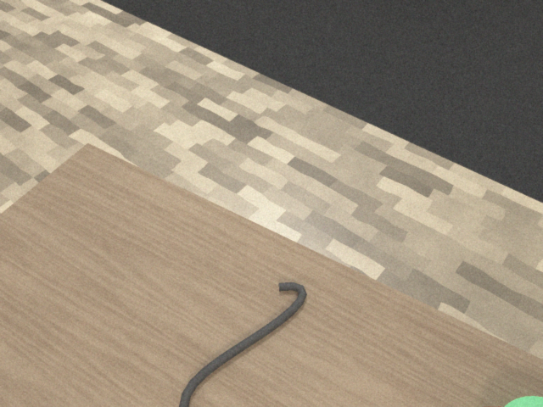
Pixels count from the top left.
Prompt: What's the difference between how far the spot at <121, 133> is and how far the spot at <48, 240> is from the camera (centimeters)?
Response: 9.1 cm behind.

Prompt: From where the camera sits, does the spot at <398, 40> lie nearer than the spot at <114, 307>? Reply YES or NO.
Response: NO.

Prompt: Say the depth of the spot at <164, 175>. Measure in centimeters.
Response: The spot at <164, 175> sits about 47.5 cm away.

